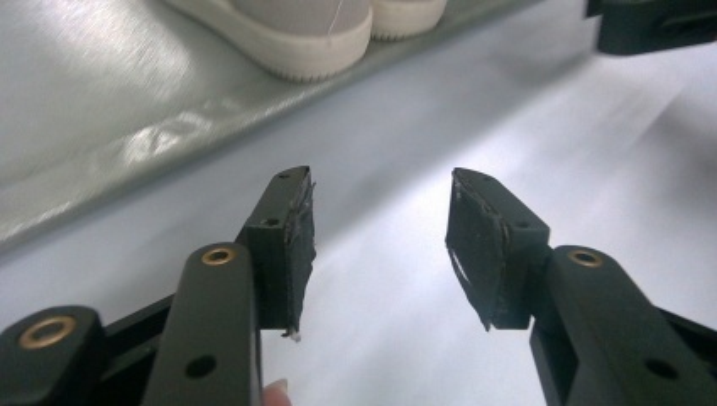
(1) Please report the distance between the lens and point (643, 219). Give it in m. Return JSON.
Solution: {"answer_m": 0.191}
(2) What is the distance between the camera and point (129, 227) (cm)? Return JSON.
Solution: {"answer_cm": 13.7}
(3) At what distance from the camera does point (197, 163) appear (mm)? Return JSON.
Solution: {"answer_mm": 155}
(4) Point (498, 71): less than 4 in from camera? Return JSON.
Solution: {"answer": false}
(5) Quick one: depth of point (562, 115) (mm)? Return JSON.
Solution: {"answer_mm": 217}
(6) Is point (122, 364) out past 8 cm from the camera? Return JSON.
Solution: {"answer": false}
